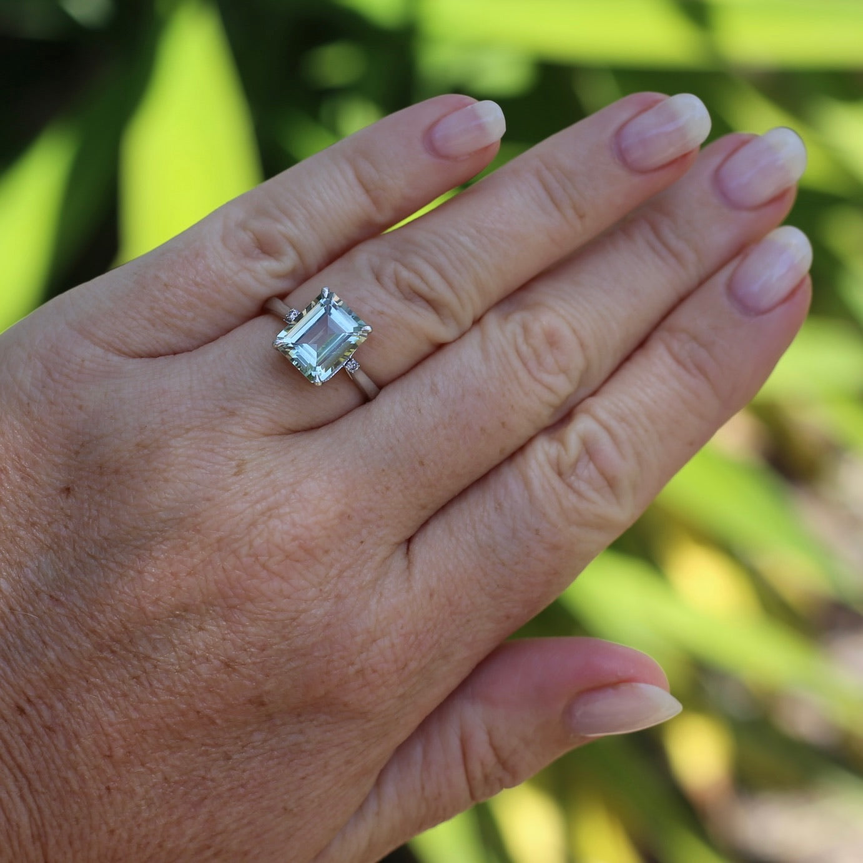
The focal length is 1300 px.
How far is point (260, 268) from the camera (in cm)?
18.0
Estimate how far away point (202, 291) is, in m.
0.179
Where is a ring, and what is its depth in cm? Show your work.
Position in the image: (323, 339)
Edge pixels: (271, 297), (379, 390)
Span in the image = sqrt((379 - 271)^2 + (390 - 297)^2) = 143 px
Real span ≈ 1.9 cm
Depth = focal length * real span / span in the image = 1300 * 1.9 / 143 = 17.3 cm
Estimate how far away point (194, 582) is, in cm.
16.9
